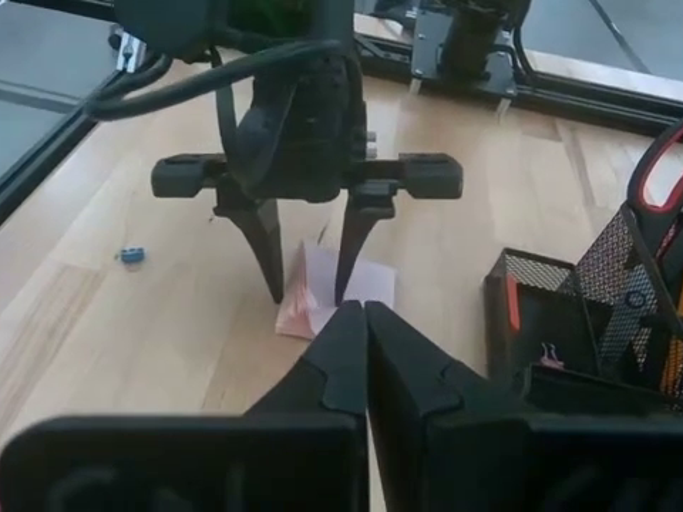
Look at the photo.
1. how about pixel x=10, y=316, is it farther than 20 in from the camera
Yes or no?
No.
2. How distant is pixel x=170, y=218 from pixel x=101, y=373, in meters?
0.135 m.
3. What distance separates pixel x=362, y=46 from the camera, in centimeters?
55.7 cm.
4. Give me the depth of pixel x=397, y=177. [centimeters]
28.3 cm.
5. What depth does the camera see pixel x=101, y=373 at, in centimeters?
26.3 cm.
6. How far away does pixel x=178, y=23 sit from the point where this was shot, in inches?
7.3 in.
